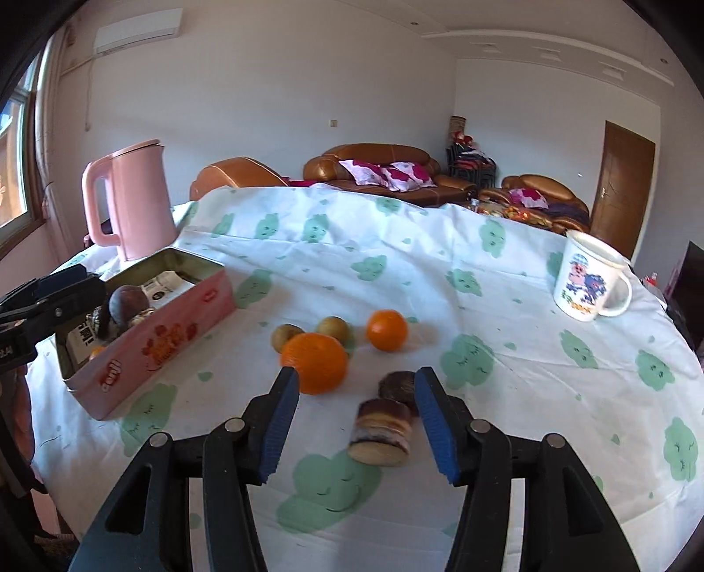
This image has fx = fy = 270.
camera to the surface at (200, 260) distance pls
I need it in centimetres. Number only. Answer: 27.1
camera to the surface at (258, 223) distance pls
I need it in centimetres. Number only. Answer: 44.8
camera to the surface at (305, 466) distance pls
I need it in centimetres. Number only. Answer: 14.0
